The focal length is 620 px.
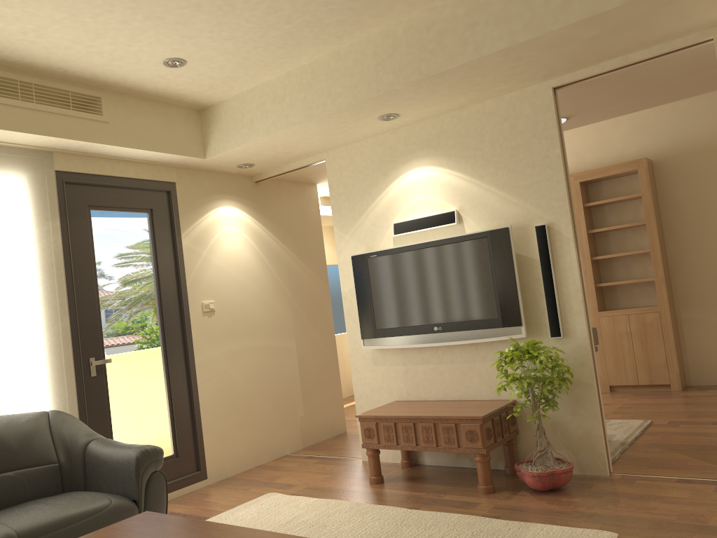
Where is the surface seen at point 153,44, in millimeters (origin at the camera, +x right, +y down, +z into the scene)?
(-1243, -1362, 3768)

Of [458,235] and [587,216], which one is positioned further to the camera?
[587,216]

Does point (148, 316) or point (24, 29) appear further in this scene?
point (148, 316)

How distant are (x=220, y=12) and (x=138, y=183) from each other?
1.81 metres

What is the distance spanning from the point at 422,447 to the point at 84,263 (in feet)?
8.83

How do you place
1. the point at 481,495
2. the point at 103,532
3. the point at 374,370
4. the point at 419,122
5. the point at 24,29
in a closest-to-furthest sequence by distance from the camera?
the point at 103,532 < the point at 24,29 < the point at 481,495 < the point at 419,122 < the point at 374,370

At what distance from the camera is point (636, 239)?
685 cm

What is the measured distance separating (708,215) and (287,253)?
4.35 meters

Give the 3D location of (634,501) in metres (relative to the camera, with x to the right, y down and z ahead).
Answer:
(1.54, 1.30, 3.48)

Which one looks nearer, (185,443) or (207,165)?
(185,443)

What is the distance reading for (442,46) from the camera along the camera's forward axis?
12.2 feet

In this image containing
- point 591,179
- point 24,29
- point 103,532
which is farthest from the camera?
point 591,179

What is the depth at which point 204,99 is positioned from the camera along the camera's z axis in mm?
4788

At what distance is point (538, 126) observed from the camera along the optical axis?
4169 millimetres

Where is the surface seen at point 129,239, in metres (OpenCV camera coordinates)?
(-1.76, -0.22, 4.77)

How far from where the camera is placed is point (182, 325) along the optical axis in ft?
16.4

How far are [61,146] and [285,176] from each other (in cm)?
222

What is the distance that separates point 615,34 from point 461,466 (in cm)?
306

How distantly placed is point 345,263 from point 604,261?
3.46 meters

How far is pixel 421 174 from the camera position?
15.5 ft

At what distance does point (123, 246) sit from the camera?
15.5 feet

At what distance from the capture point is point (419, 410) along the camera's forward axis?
435cm

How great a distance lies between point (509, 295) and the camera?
4.21 m
